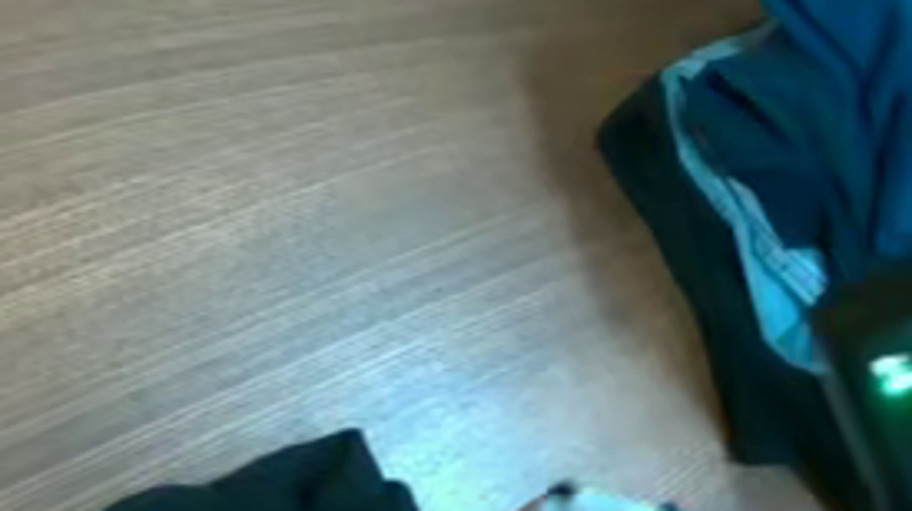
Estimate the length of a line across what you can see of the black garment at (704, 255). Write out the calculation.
True span ~ 21.3 cm
Opposite edges: (634, 94), (797, 468)
Span in the image = sqrt((797 - 634)**2 + (468 - 94)**2) = 408 px
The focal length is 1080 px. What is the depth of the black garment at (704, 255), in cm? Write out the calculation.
Distance = focal length * true span / span in the image = 1080 * 21.3 / 408 = 56.4 cm
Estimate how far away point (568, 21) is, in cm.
59.0
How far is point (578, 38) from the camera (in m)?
0.591
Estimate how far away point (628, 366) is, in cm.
53.5
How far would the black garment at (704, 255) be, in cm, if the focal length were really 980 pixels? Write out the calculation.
Distance = focal length * true span / span in the image = 980 * 21.3 / 408 = 51.2 cm
